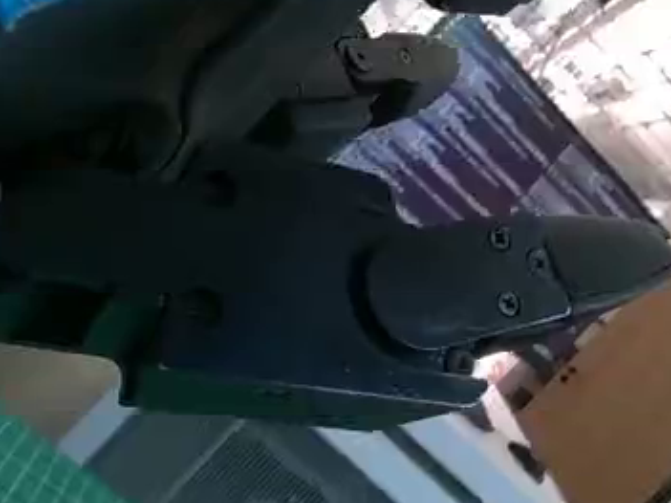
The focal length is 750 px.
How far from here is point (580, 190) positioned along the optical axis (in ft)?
3.922

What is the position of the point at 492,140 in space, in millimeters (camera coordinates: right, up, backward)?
(241, 171, -1133)

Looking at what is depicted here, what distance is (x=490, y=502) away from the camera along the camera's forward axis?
3.343 feet

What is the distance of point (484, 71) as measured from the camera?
1109mm

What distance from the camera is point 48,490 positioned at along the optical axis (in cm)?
35.1

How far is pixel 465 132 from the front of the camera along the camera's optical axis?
1118mm

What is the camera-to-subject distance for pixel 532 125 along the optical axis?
3.769 ft

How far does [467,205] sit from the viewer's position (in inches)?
44.91

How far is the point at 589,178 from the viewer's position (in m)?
1.197

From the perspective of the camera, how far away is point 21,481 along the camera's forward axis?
34.2 centimetres

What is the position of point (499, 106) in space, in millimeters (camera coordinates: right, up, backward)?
(252, 223, -1126)
